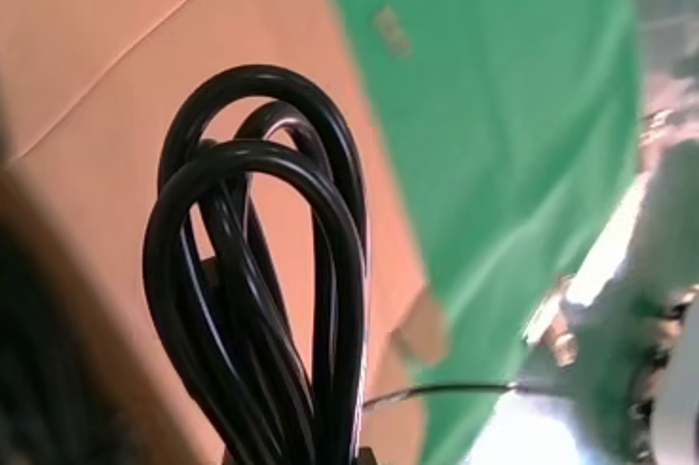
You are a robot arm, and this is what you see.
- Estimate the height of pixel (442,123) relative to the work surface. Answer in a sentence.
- Relative to the work surface, the height of pixel (442,123) is 0.0 inches.
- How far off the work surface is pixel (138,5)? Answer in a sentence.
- Relative to the work surface, the height of pixel (138,5) is 0.9 inches.
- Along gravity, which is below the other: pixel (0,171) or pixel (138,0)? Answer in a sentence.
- Of pixel (0,171) and pixel (138,0), pixel (138,0) is lower.
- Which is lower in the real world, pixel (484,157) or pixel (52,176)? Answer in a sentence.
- Of pixel (484,157) and pixel (52,176), pixel (484,157) is lower.
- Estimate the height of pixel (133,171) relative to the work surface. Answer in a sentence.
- Relative to the work surface, the height of pixel (133,171) is 1.5 inches.
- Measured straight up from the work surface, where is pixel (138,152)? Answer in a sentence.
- Pixel (138,152) is 1.4 inches above the work surface.
